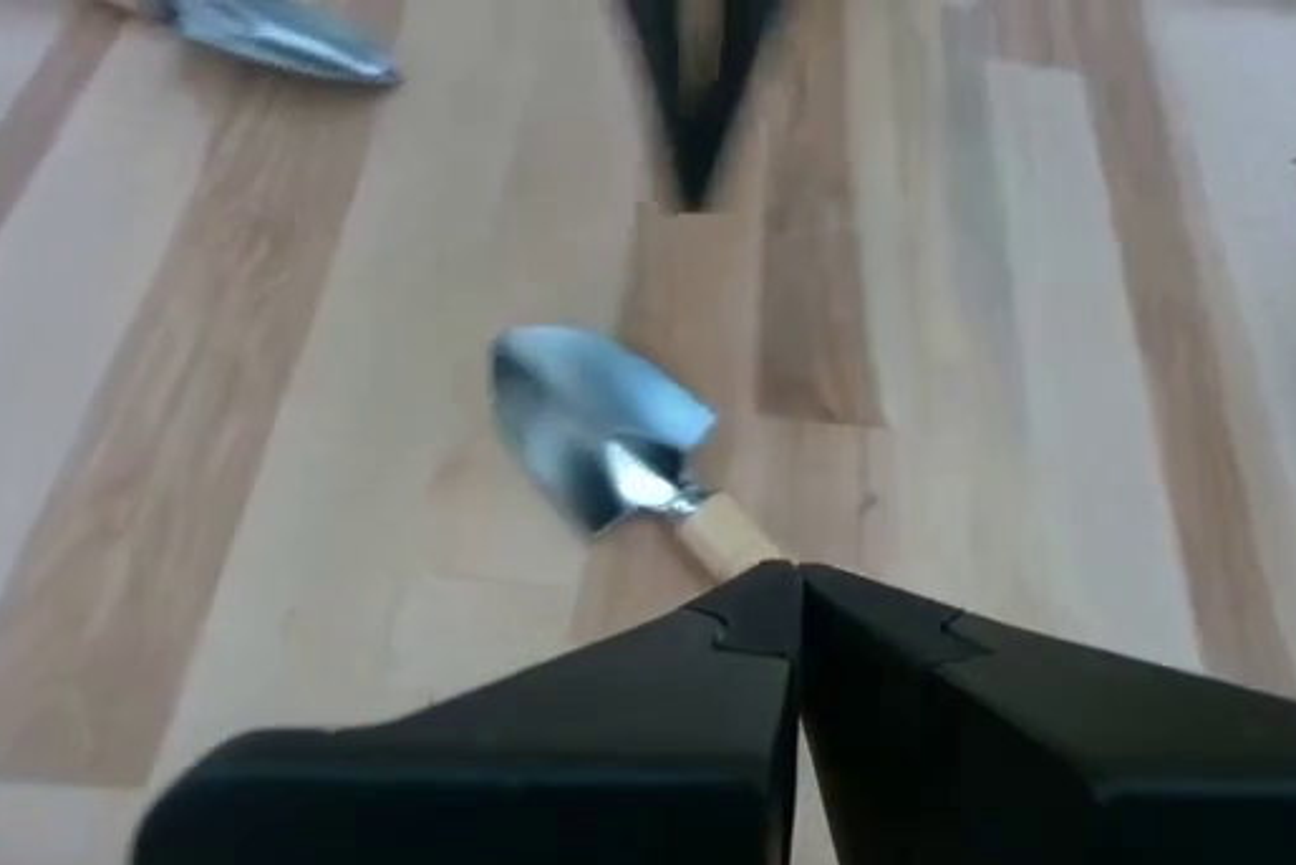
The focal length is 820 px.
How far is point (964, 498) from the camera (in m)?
0.242
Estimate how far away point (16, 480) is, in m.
0.203
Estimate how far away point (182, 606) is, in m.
0.196
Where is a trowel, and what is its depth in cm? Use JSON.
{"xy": [603, 424], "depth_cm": 22.3}
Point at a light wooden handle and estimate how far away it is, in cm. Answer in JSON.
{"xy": [722, 533], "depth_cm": 22.4}
